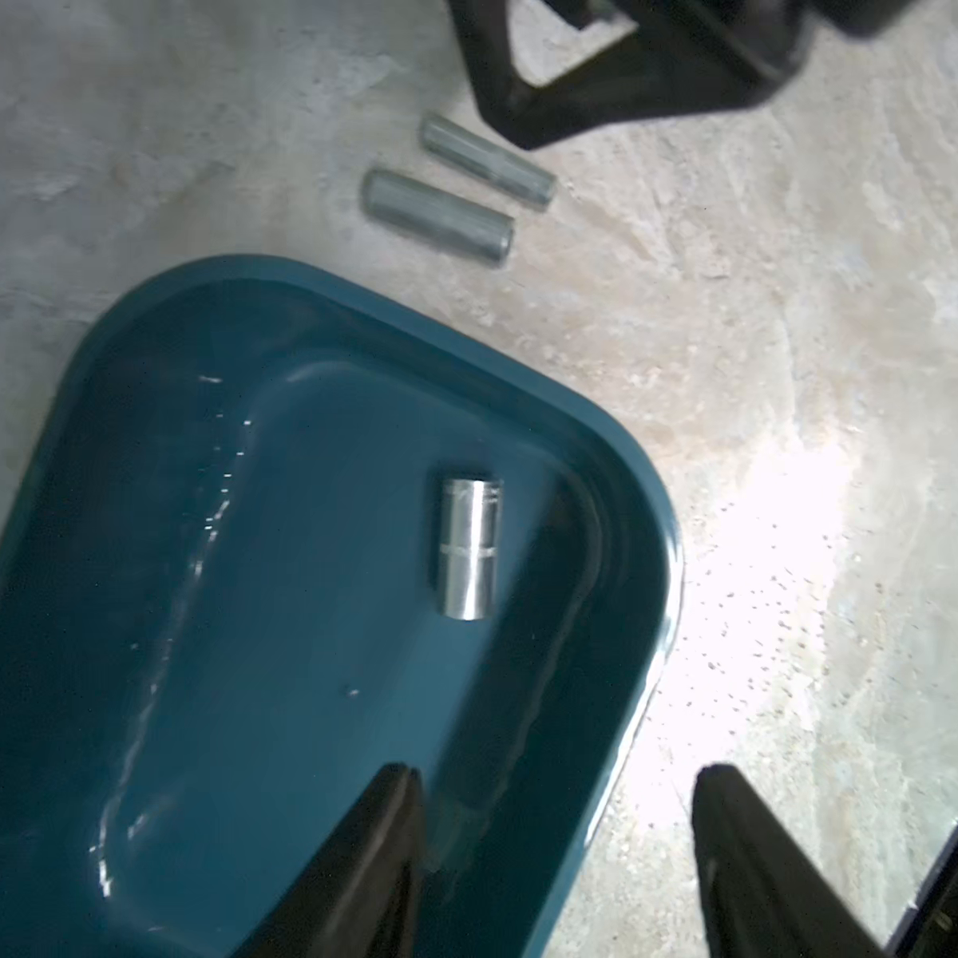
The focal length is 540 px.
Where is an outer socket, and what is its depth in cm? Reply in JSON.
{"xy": [464, 227], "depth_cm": 19.0}
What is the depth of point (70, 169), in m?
0.190
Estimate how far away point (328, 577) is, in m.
0.199
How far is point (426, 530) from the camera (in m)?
0.199
